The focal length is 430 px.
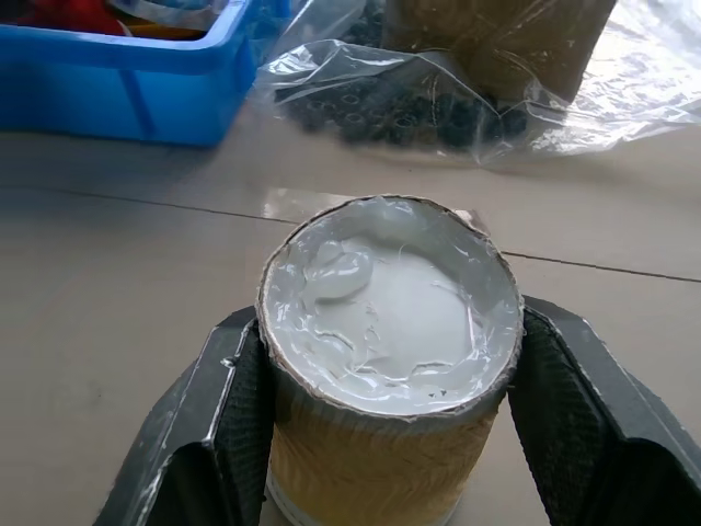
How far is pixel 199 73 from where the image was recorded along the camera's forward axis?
20.9cm

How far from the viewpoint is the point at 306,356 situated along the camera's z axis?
0.078 m

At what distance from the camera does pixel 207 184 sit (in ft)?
0.772

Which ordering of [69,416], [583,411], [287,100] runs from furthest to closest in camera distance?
[287,100], [69,416], [583,411]

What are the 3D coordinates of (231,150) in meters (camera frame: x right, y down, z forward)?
(-0.067, -0.067, 0.255)

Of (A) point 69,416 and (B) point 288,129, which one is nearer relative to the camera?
(A) point 69,416

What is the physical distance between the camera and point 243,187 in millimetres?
235

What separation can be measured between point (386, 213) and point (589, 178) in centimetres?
20.5

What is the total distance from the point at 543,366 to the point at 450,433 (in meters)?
0.021

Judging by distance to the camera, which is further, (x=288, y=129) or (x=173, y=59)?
(x=288, y=129)

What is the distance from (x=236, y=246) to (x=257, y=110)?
117mm

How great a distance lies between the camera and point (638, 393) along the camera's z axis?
6.2 centimetres

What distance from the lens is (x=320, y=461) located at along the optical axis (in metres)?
0.085

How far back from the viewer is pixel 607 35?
0.287 metres

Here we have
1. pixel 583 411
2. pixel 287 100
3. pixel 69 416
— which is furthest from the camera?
pixel 287 100

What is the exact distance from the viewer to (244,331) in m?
0.081

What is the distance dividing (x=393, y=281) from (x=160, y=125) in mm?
198

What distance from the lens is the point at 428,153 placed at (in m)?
0.258

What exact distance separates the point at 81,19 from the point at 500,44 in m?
0.236

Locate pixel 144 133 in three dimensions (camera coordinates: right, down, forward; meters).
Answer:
(-0.113, -0.074, 0.242)

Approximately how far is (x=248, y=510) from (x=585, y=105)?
28.3cm

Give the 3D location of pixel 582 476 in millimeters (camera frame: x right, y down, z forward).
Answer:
(36, 32, 64)

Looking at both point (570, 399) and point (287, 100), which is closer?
point (570, 399)
